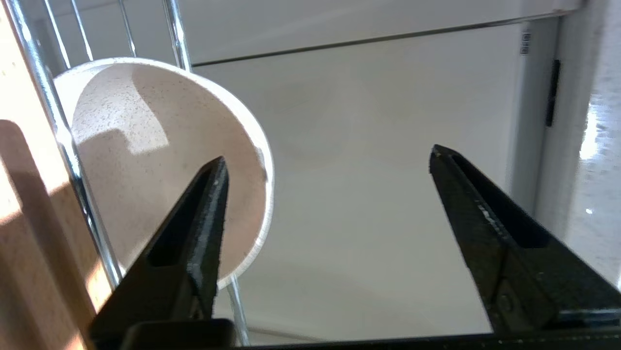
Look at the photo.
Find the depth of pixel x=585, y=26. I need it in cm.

Roughly 18.6 cm from the viewpoint.

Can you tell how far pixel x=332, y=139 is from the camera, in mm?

Approximately 280 mm.

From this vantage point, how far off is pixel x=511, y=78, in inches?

I'd say 8.7 in.

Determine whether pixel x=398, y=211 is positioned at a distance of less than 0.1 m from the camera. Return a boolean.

False

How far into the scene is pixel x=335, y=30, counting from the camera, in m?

It's 0.245 m away.

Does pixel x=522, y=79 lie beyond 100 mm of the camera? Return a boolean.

True

